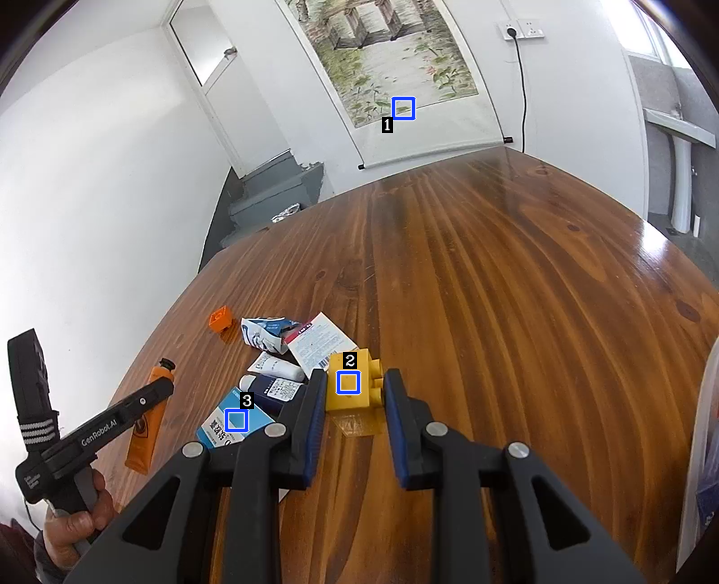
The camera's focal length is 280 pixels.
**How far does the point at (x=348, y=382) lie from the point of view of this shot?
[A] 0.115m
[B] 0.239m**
A

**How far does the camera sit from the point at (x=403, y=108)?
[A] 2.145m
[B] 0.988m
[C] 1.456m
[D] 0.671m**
B

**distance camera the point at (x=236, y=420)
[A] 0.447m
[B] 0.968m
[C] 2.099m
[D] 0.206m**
D

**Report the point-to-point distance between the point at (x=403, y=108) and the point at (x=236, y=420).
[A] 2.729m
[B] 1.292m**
B

